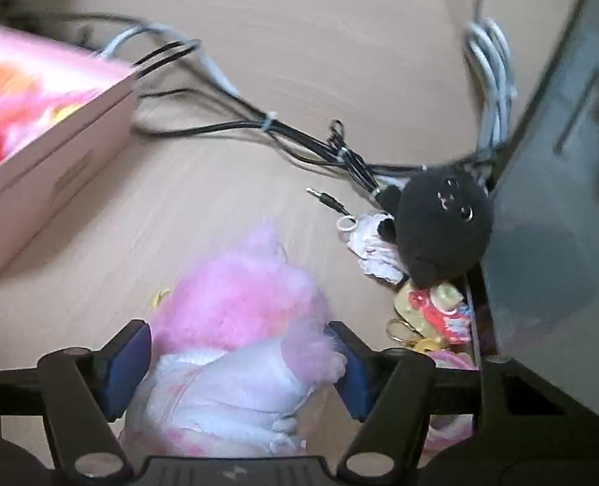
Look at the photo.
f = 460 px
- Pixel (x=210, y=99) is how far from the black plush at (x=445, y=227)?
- 28.5 centimeters
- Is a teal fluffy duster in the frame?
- No
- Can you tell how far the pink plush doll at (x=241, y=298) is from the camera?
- 13.1 centimeters
